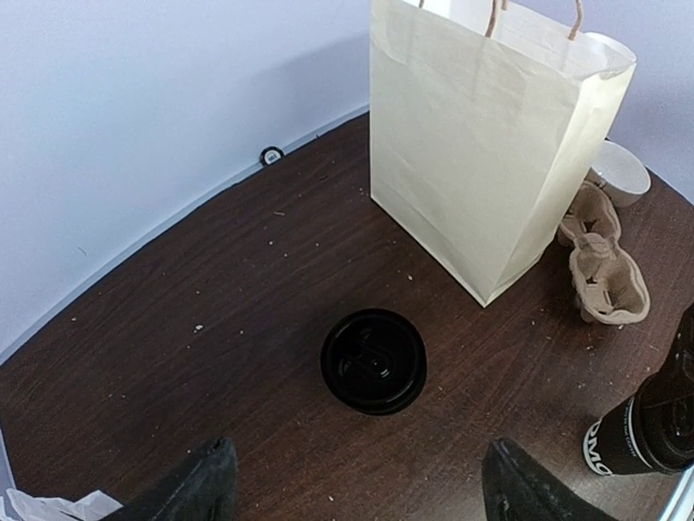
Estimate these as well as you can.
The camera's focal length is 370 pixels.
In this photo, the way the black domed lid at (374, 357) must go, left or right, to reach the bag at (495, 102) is right.
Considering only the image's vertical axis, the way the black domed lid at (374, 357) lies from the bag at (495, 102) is down.
